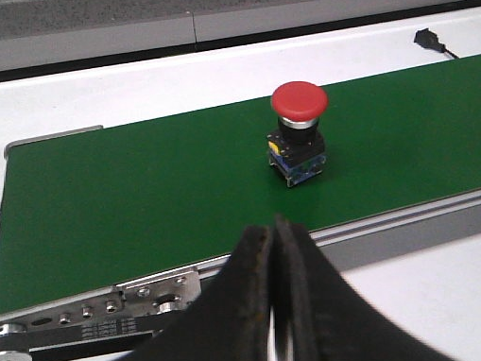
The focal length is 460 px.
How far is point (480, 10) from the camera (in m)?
0.649
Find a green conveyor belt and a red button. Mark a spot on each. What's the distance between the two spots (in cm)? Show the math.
Green conveyor belt: at (139, 198), depth ≈ 34.7 cm
Red button: at (300, 101), depth ≈ 30.2 cm
Difference across the image ≈ 13.6 cm
Depth difference = 34.7 − 30.2 = 4.5 cm
Distance = √(difference across the image² + depth difference²) = √(13.6² + 4.5²) = 14.3 cm
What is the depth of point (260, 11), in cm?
58.2
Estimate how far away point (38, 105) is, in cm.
52.0
